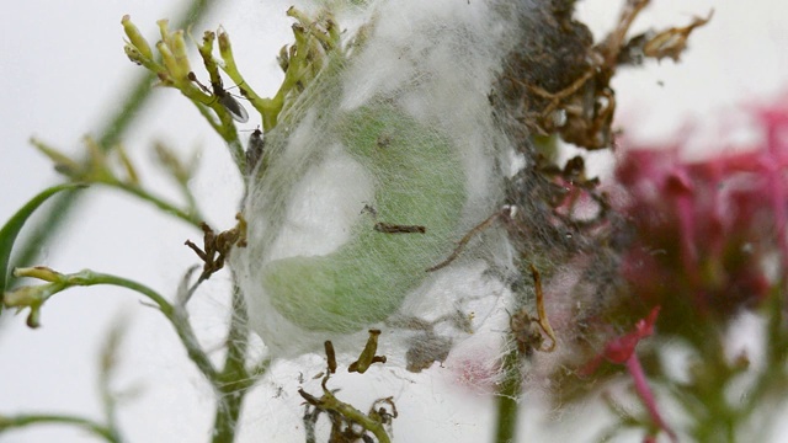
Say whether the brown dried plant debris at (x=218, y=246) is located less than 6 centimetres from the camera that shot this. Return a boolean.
False
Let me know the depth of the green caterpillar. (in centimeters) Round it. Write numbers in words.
Fifteen centimetres.
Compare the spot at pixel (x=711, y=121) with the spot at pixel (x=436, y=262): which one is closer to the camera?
The spot at pixel (x=436, y=262).
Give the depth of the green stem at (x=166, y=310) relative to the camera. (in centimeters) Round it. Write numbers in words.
Fifteen centimetres.
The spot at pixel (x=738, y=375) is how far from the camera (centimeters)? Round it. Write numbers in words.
Sixteen centimetres.
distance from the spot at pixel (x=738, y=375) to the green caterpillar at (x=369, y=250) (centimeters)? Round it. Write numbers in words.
Four centimetres.
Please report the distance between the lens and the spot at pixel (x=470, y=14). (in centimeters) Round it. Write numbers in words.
Fifteen centimetres.
